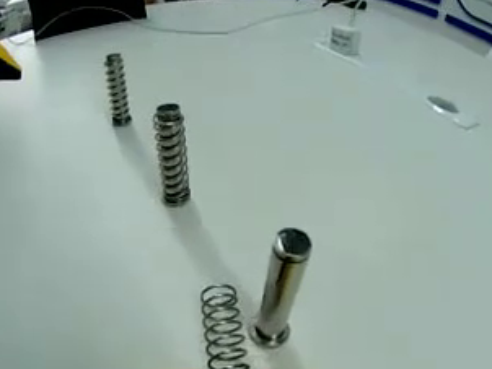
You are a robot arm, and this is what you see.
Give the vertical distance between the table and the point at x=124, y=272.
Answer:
It's 0.000 m up.
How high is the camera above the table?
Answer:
It's 0.130 m up.
